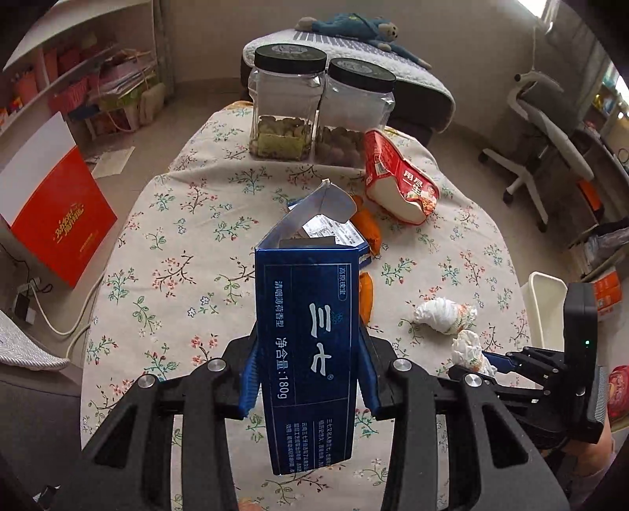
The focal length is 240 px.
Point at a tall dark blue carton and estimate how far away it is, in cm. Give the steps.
Location: (306, 281)
Edges: (257, 328), (358, 325)
Span in pixels = sqrt((358 - 257)^2 + (328 - 325)^2) = 101 px
Actual span: about 4.0 cm
Depth = focal length * actual span / span in pixels = 240 * 4.0 / 101 = 9.5 cm
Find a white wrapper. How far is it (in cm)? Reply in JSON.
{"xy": [442, 315], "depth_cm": 22.5}
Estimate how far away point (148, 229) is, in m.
0.253
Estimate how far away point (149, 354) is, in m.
0.187
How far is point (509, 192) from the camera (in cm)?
84.3
